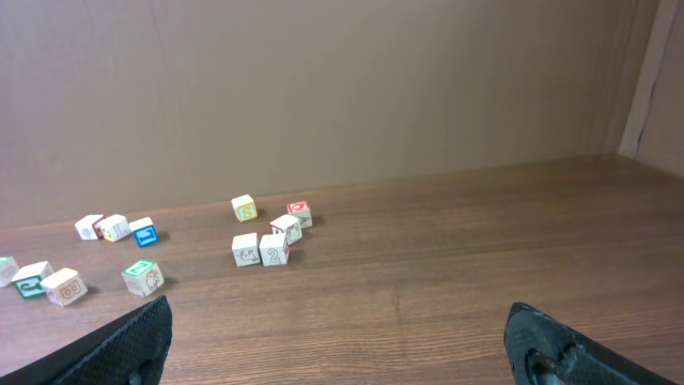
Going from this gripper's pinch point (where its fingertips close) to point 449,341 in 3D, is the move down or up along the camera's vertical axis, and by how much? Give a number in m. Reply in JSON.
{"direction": "down", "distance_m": 0.100}

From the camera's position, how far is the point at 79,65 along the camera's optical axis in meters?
0.535

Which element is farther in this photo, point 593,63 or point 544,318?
point 593,63

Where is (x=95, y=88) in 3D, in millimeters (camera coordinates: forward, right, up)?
(550, -389, 166)

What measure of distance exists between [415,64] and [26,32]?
1.949 feet

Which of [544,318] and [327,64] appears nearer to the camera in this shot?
[544,318]

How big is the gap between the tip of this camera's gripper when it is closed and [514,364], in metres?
0.048

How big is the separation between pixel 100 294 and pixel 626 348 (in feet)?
1.812

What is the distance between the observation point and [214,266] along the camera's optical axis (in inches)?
17.91

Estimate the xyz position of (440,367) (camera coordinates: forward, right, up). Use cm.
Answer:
(28.8, 8.6, -14.6)

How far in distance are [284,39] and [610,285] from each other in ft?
1.731

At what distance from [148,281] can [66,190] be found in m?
0.351

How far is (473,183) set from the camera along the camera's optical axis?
0.595 meters

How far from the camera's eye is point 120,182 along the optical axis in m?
0.620

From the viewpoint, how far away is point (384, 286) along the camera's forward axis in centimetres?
38.7

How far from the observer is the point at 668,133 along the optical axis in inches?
22.47

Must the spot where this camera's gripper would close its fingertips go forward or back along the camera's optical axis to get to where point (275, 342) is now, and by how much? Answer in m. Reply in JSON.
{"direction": "forward", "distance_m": 0.236}

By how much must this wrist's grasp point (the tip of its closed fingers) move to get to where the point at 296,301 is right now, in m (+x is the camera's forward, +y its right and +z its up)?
(0.286, -0.046, -0.085)

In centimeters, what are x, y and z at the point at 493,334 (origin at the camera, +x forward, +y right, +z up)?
(31.2, 14.0, -12.9)

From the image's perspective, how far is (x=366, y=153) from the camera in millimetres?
628

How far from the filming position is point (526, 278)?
0.372 m

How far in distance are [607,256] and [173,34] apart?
25.76 inches

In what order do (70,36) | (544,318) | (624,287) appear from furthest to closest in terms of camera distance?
(70,36), (624,287), (544,318)

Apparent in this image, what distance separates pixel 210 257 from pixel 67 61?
383 mm

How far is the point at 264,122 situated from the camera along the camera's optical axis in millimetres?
592

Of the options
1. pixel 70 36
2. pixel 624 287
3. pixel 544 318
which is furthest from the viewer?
pixel 70 36

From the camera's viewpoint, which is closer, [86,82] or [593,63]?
[86,82]
